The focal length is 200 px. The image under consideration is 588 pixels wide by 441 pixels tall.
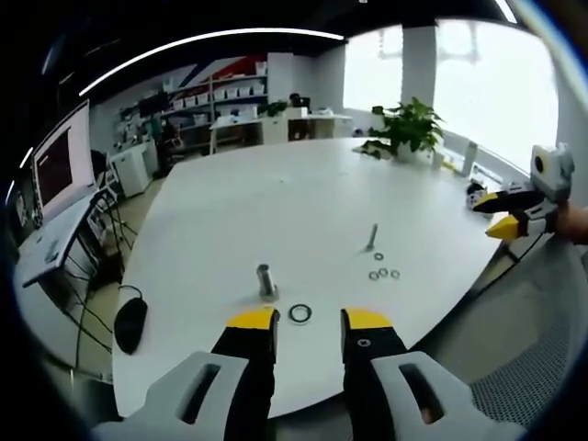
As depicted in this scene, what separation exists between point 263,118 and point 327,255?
2792mm

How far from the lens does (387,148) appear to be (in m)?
0.824

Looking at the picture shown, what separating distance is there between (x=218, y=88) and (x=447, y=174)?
520.6 cm

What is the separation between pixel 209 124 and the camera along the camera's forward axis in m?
3.959

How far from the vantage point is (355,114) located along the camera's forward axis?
3.415m

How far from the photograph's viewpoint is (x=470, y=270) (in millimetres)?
309

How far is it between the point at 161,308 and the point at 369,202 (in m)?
0.556

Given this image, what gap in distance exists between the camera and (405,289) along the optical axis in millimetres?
293

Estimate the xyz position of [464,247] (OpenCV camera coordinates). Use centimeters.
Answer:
(39.9, 5.8, 37.0)

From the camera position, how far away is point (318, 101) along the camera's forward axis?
14.309 ft

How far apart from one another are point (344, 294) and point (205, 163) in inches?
35.73

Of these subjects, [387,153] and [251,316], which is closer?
[251,316]

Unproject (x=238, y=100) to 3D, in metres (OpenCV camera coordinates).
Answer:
(-1.730, -3.139, 3.984)

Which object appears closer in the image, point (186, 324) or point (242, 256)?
point (186, 324)

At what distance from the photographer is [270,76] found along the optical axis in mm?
3861

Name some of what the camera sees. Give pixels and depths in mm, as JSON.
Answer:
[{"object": "washer", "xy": [300, 313], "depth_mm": 266}, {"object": "desk", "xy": [275, 197], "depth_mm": 542}]

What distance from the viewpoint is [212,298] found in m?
0.278
